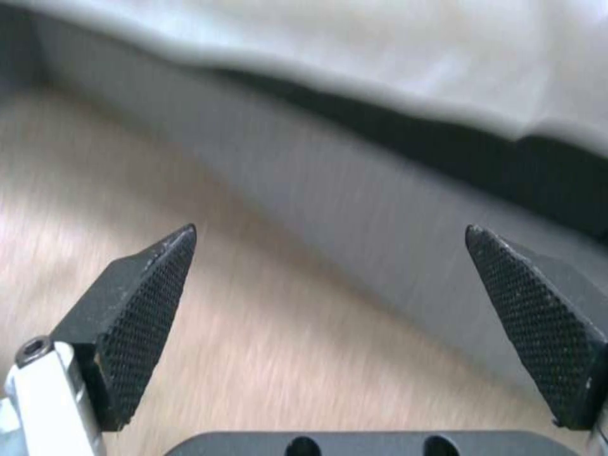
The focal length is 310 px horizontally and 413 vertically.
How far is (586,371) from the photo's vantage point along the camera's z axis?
0.242 ft

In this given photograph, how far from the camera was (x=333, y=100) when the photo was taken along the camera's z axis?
0.362 meters

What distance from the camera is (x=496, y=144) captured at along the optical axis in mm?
303

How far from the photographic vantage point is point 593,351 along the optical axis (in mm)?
72

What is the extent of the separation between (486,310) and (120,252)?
1.624 feet

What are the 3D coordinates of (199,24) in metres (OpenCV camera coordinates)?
(-0.105, -0.153, 0.304)

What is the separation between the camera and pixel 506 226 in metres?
0.338

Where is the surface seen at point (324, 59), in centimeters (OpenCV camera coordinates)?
(1.9, -12.2, 29.4)

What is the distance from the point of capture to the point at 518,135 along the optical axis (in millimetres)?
291

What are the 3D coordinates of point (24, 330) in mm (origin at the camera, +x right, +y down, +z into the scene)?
(-322, 88, 350)

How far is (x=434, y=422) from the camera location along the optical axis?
1.277 feet

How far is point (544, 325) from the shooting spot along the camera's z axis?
8.4 cm

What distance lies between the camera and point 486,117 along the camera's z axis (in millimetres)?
265
